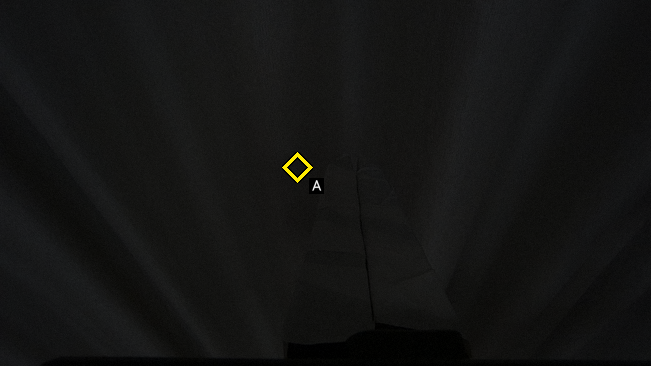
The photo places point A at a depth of 27.0 centimetres.
